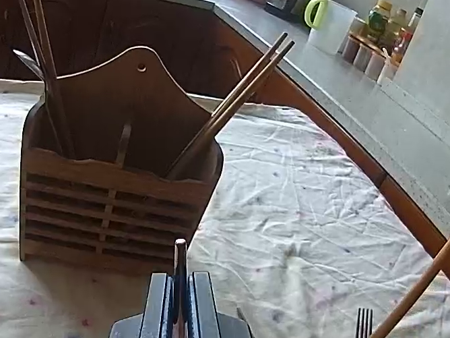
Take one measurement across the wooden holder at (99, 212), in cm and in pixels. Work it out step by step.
Actual span ≈ 18.6 cm
Edges: (112, 270), (130, 48)
Span in pixels = √((130 − 112)² + (270 − 48)²) = 223 px
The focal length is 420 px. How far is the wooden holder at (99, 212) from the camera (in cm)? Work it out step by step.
Depth = focal length × actual span ÷ span in pixels = 420 × 18.6 ÷ 223 = 35.0 cm
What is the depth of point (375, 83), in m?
1.090
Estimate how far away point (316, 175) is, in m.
0.623
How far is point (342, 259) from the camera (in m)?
0.470
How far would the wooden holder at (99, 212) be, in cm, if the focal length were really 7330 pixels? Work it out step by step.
Depth = focal length × actual span ÷ span in pixels = 7330 × 18.6 ÷ 223 = 611.4 cm
